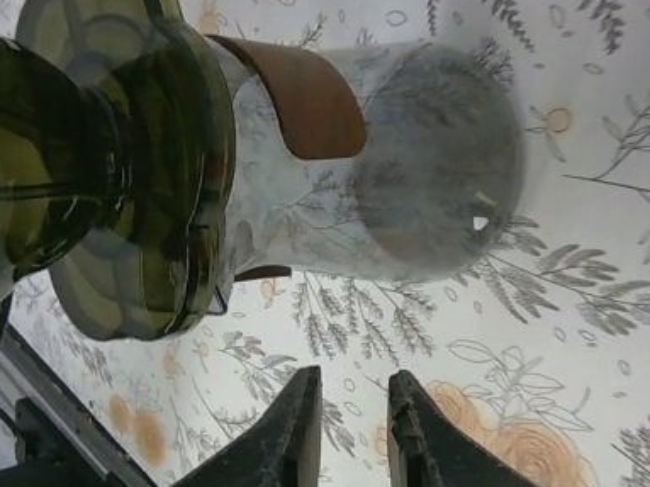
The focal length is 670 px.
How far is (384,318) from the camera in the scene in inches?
11.31

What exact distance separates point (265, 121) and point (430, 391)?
154 mm

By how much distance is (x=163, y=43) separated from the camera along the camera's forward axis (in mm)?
147

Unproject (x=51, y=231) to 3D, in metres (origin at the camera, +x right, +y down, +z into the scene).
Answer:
(-0.055, -0.002, 0.138)

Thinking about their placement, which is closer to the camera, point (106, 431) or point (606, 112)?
point (606, 112)

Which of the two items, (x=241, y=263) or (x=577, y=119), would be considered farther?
(x=577, y=119)

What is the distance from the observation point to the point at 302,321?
0.325m

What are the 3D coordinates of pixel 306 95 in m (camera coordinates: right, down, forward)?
(-0.004, -0.037, 0.174)

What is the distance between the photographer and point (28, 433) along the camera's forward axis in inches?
22.70

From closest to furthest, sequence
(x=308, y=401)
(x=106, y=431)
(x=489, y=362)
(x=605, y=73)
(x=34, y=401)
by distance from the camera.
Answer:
(x=308, y=401) < (x=605, y=73) < (x=489, y=362) < (x=106, y=431) < (x=34, y=401)

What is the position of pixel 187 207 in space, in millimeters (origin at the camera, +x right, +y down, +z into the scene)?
(-30, -7, 148)

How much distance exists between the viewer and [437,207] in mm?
236

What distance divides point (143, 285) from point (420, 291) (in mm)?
138

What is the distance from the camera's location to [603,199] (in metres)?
0.215

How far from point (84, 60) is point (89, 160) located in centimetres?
3.6

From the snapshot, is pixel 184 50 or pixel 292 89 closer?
pixel 184 50

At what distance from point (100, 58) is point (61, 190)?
4.1cm

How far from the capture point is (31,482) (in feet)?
1.654

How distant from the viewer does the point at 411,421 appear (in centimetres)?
10.8

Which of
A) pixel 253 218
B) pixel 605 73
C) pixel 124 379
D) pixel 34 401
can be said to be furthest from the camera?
pixel 34 401

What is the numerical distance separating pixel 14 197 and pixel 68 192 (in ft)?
0.051

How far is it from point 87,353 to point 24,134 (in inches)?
16.12

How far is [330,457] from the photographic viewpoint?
32.0 cm
